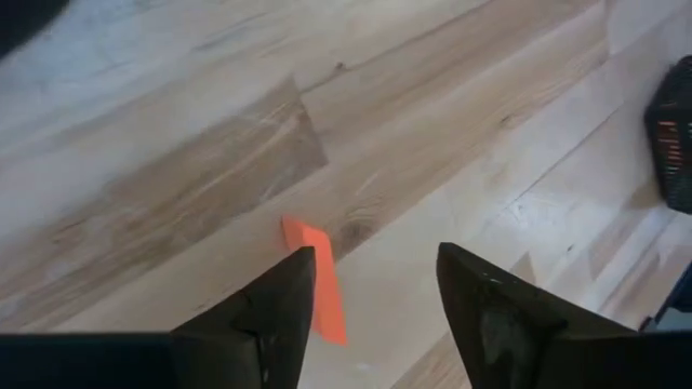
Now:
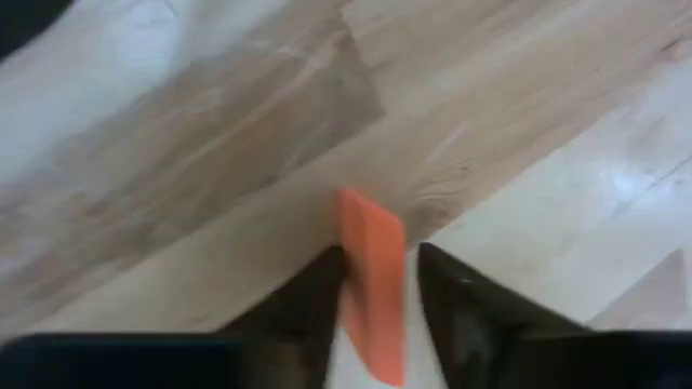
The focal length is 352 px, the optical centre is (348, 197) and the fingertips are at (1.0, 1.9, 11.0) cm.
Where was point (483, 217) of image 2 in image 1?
[395, 231]
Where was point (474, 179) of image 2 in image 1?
[387, 205]
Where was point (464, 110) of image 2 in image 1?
[376, 162]
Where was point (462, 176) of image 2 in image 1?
[379, 203]
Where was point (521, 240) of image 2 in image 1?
[417, 246]
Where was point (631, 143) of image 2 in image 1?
[488, 180]
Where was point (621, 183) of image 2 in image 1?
[484, 207]
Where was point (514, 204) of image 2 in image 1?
[412, 223]
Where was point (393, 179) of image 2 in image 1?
[333, 205]
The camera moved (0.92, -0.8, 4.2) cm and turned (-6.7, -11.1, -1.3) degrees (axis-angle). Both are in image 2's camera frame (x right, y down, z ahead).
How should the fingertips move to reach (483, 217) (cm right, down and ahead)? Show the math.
Same point in image 1: (395, 231)
Lens distortion: small
Without the rotation = (395, 231) rotated by (6.7, 11.1, 1.3) degrees = (466, 192)
Shift in y = 192 - 217 = -25 px
Pixels from centre = 192 - 197 = -5 px
Depth = (focal length * move down - pixels from centre * move ahead) / shift = (352 * (-0.8) - (-5) * 4.2) / (-25) = (-281.6 - (-21)) / (-25) = -260.6 / (-25) = 10.4 cm
Right of the camera = (x - centre x) * depth / focal length = (483 - 348) * 10.4 / 352 = 4.0 cm
Down from the camera = (y - centre y) * depth / focal length = (217 - 197) * 10.4 / 352 = 0.6 cm
From the fingertips = (right, down, depth) - fingertips = (4.0, 0.6, 10.4) - (1.0, 1.9, 11.0) = (3.0, -1.3, -0.6) cm
Between the fingers? maybe
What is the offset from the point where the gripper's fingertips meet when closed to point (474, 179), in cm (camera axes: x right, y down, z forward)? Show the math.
Same point in image 1: (387, 205)
Lens distortion: small
Without the rotation = (387, 205) rotated by (6.7, 11.1, 1.3) degrees = (459, 165)
Shift in x = 459 - 474 = -15 px
Pixels from centre = 459 - 348 = 111 px
Depth = (focal length * move right - pixels from centre * move ahead) / shift = (352 * 0.92 - 111 * 4.2) / (-15) = (323.84 - 466.2) / (-15) = -142.36 / (-15) = 9.5 cm
Right of the camera = (x - centre x) * depth / focal length = (474 - 348) * 9.5 / 352 = 3.4 cm
Down from the camera = (y - centre y) * depth / focal length = (179 - 197) * 9.5 / 352 = -0.5 cm
From the fingertips = (right, down, depth) - fingertips = (3.4, -0.5, 9.5) - (1.0, 1.9, 11.0) = (2.4, -2.4, -1.5) cm
Between the fingers? no
